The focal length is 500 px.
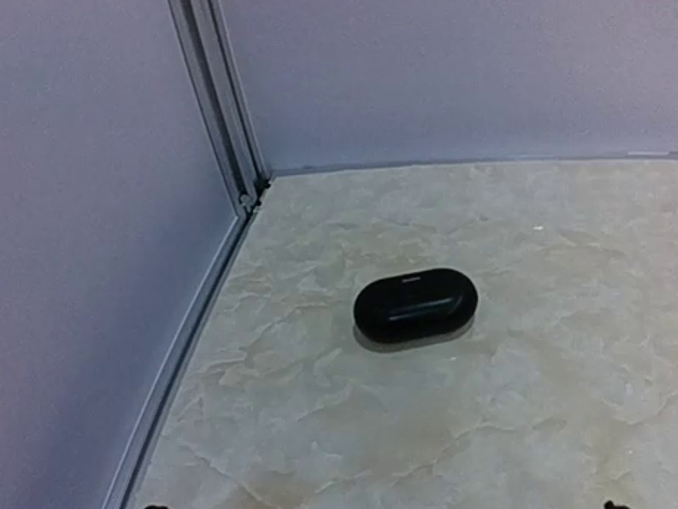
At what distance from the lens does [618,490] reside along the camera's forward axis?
17.1 centimetres

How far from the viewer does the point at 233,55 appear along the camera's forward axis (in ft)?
1.369

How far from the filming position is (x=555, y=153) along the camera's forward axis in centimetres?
42.2

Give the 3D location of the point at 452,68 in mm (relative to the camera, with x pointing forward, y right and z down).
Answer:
(395, 93, -158)

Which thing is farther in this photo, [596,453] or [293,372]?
[293,372]

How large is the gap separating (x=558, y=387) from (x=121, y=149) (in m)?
0.301

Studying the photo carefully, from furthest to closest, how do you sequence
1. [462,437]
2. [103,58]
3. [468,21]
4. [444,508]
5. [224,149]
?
[224,149], [468,21], [103,58], [462,437], [444,508]

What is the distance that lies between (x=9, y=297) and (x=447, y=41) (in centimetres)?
35.9

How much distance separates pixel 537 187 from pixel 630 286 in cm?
12.2

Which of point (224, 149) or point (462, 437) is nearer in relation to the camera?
point (462, 437)

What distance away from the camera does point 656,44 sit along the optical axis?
13.31 inches

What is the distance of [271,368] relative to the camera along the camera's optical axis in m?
0.270

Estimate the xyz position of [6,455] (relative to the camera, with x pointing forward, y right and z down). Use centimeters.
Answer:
(19.3, -16.3, 9.3)

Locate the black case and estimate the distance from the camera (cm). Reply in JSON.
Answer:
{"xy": [415, 305], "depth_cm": 25.8}

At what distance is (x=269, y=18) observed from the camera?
392mm

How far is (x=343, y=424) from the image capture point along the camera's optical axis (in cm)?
23.2

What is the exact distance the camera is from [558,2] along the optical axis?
0.339 meters

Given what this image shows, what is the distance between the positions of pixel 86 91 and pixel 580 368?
1.066ft
